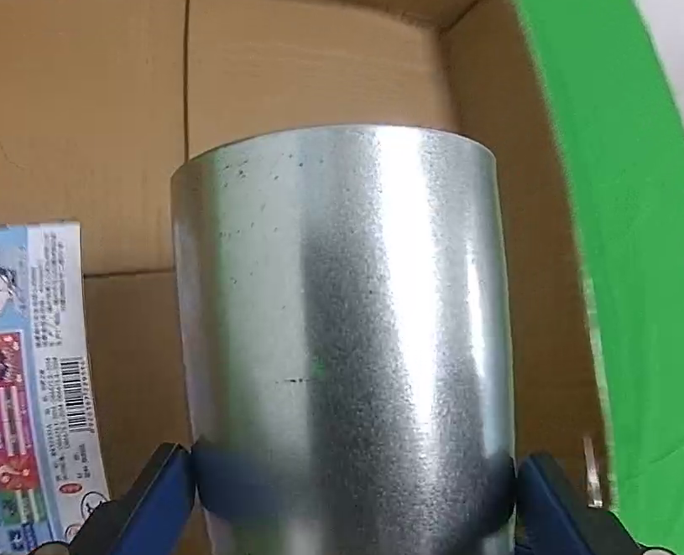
1. What is the distance between the camera and the spot at pixel 646,394? Use inches.
14 inches
2. What is the distance between the camera and the spot at pixel 572,128? Use inches.
15 inches
3. What is the distance between the camera and the spot at pixel 264,184? Use inches.
4 inches
4. What is the distance between the camera and the spot at pixel 293,457? Use inches.
3 inches
5. What is the distance between the camera and the spot at pixel 629,140? Use inches.
16 inches
